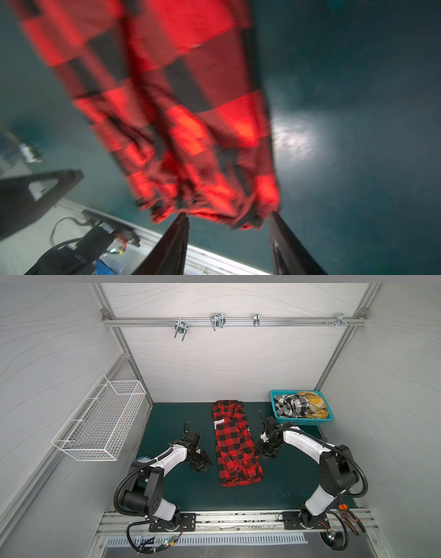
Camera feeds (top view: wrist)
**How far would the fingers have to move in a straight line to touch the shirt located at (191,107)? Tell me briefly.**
Distance from the claw tips to the shirt located at (191,107) is estimated at 0.092 metres.

